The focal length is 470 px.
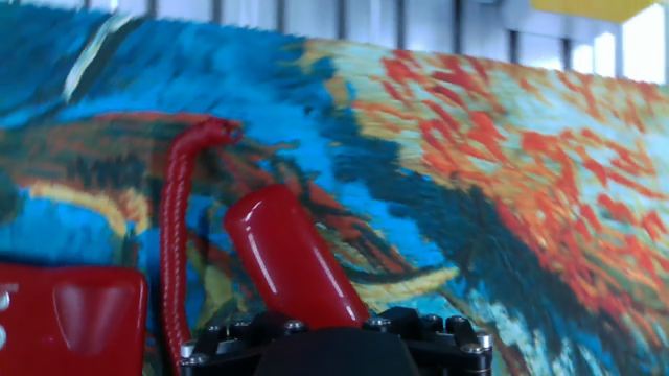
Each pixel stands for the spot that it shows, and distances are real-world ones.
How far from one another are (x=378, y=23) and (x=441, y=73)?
0.177 feet

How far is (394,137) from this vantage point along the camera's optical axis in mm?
313

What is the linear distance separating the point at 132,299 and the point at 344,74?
187 mm

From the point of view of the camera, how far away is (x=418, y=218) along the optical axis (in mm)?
312

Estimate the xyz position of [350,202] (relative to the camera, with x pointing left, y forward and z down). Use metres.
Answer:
(-0.008, 0.306, 0.005)

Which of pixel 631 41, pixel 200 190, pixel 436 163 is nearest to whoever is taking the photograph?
pixel 200 190

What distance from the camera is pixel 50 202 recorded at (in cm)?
28.2

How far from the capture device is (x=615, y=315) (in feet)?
1.07

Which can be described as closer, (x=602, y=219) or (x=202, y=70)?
(x=202, y=70)

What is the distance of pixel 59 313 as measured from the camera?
9.98 inches

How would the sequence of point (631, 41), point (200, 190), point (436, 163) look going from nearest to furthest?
point (200, 190) → point (436, 163) → point (631, 41)

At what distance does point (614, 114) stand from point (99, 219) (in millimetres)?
349

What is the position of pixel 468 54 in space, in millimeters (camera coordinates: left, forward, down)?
(-89, 324, -96)

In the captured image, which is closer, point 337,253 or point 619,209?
point 337,253

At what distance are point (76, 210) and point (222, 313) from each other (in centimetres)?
10.7

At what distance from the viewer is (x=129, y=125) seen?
29.2 centimetres

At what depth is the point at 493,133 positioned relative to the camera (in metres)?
0.32

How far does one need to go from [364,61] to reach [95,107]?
0.17 m

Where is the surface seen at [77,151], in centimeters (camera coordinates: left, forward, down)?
(15.8, 28.7, -2.6)

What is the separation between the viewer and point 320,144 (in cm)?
30.6

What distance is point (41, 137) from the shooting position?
28.4cm

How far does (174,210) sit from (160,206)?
0.01 metres

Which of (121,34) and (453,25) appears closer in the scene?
(121,34)
